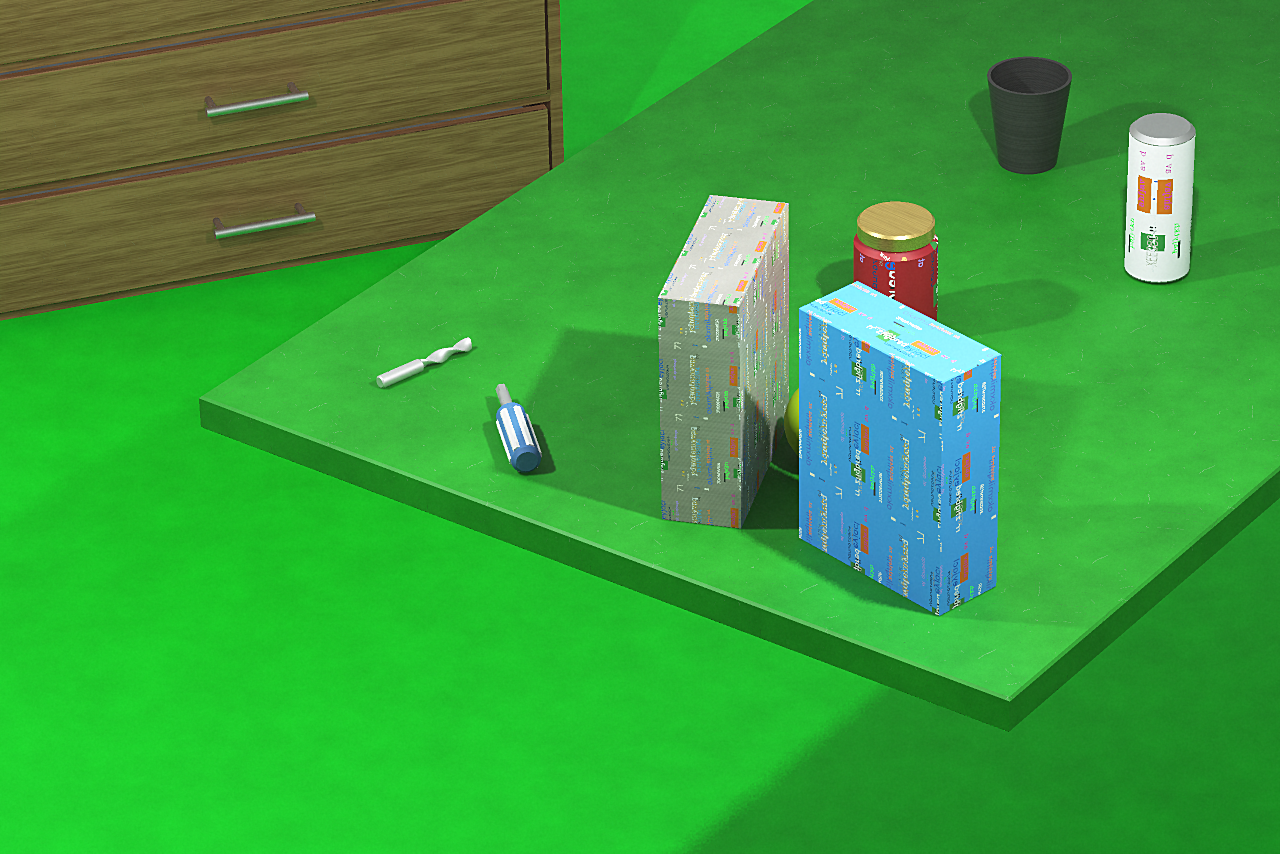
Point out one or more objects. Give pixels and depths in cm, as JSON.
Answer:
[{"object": "can", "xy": [1159, 198], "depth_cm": 410.9}, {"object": "cup", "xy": [1028, 112], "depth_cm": 428.2}]

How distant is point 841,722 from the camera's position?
4898 millimetres

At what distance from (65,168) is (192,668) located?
29.90 inches

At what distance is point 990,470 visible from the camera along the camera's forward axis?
12.165ft

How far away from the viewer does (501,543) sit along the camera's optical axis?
518.7 cm

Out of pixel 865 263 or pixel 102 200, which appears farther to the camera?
pixel 102 200

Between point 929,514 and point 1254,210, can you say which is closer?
point 929,514

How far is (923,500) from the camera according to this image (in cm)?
369.6

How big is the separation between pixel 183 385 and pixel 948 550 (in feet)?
6.26

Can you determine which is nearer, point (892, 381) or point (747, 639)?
point (892, 381)

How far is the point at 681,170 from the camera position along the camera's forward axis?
4.34 meters

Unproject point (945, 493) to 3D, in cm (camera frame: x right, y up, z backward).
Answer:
(22.1, -4.8, -368.2)

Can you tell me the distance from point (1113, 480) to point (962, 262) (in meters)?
0.36

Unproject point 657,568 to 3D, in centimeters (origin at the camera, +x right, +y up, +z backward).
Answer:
(1.3, -10.5, -379.8)

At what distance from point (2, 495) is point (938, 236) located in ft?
4.63

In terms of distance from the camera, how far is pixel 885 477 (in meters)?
3.72

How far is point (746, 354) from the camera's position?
12.425ft

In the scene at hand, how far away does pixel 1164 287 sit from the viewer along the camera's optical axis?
415.0 centimetres
